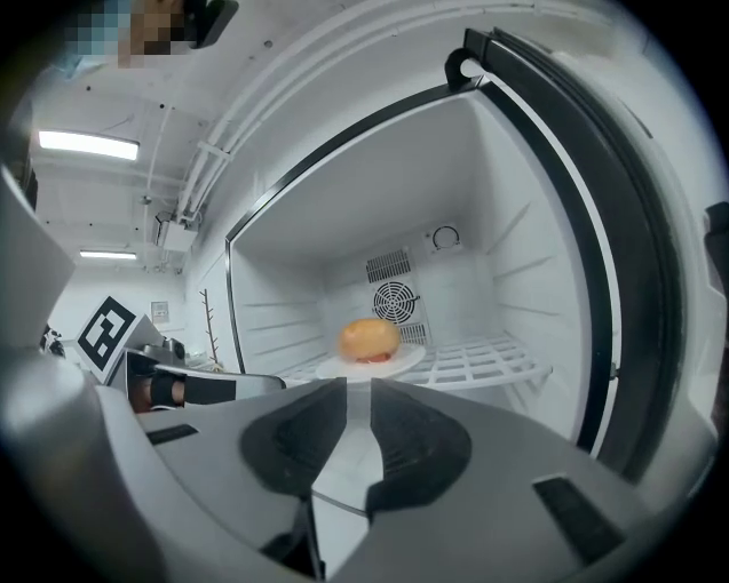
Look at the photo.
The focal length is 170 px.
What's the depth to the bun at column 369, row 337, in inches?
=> 8.7 inches
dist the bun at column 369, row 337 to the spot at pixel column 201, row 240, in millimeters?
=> 3402 millimeters
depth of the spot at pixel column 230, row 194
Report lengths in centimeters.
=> 166.1 centimeters
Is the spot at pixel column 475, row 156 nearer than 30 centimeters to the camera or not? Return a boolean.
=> true
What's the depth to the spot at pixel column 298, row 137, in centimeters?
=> 115.7 centimeters
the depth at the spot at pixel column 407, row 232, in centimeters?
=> 31.2 centimeters
